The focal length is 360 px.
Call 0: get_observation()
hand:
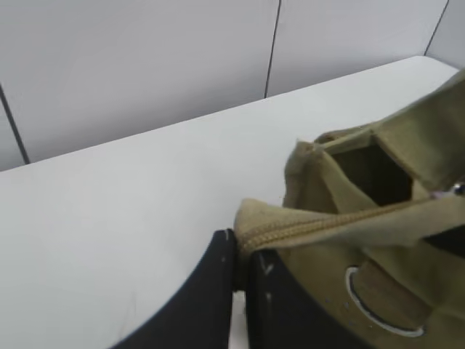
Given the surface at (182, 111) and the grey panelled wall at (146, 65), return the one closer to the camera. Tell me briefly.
It's the grey panelled wall at (146, 65).
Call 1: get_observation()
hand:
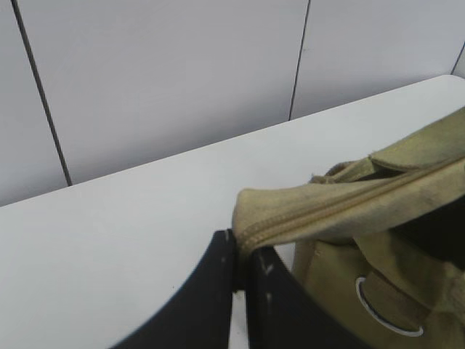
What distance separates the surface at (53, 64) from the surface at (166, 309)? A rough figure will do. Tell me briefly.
Just about 379 millimetres.
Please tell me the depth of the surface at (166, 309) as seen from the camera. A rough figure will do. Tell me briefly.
75 millimetres or so.
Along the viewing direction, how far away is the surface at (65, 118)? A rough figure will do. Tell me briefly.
The depth is 422 millimetres.
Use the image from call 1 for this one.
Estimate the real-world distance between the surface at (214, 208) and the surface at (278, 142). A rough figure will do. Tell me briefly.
Around 163 millimetres, point to point.
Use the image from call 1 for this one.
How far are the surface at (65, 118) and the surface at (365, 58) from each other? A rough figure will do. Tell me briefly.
506 millimetres
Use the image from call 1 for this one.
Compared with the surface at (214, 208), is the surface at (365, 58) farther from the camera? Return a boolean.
true
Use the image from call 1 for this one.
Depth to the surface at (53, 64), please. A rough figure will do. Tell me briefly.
The depth is 382 millimetres.
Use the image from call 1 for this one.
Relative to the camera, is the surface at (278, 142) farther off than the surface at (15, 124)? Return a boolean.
true
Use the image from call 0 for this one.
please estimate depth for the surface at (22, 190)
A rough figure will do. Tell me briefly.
366 millimetres from the camera.
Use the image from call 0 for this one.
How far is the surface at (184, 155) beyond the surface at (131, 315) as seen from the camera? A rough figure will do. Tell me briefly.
By about 152 millimetres.
